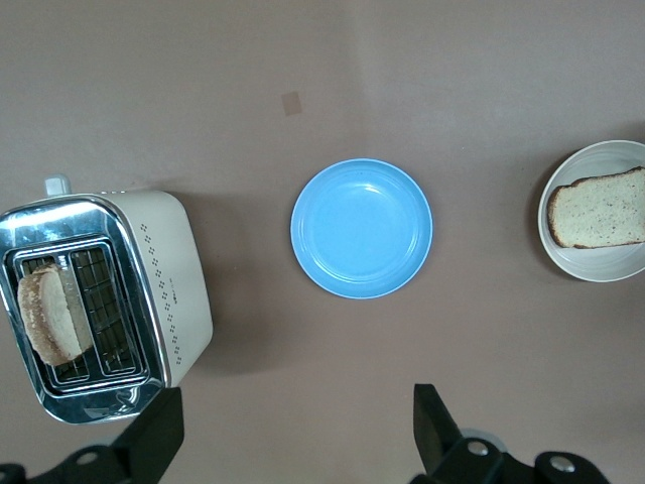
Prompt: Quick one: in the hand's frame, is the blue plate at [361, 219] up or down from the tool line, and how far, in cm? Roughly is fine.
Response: 7 cm up

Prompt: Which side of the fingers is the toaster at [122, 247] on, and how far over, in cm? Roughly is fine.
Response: 20 cm left

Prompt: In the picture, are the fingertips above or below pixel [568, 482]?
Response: above

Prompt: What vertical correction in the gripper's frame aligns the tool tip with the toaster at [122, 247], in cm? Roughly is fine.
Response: 4 cm up

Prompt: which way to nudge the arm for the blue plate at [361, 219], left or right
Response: right

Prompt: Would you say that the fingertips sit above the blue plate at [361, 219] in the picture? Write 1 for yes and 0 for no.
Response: 0

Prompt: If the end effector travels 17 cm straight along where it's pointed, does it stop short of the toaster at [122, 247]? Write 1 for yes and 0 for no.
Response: 1

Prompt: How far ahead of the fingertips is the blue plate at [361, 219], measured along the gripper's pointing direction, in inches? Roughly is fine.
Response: 16 in

